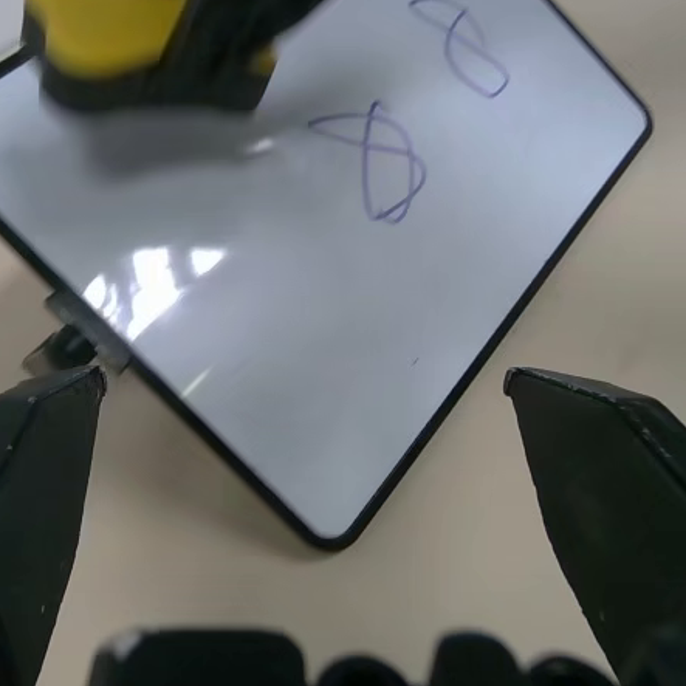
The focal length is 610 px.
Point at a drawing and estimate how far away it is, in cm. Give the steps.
Position in the image: (373, 116)
Edge pixels: (347, 113), (409, 207)
Span in the image = sqrt((409 - 347)^2 + (207 - 113)^2) = 113 px
Real span: about 4.4 cm
Distance = focal length * real span / span in the image = 610 * 4.4 / 113 = 23.8 cm
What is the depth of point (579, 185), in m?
0.271
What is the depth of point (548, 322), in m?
0.243
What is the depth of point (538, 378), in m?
0.098
